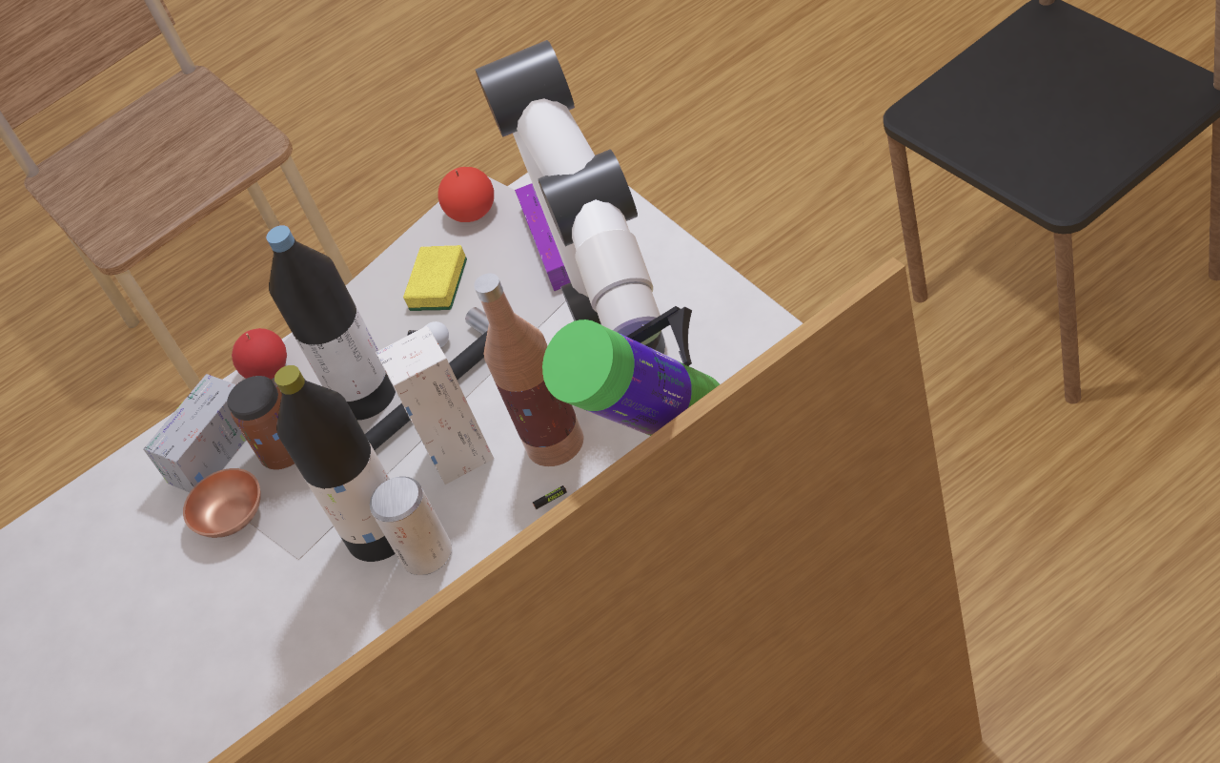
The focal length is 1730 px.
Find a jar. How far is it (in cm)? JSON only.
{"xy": [259, 419], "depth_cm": 220.9}
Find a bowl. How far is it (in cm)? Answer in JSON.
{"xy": [222, 503], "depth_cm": 226.8}
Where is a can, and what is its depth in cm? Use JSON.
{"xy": [411, 525], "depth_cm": 204.3}
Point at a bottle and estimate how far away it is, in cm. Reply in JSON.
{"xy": [523, 381], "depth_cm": 205.8}
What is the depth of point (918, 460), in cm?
213.9
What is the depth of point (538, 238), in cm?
239.4
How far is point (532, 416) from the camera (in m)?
2.105
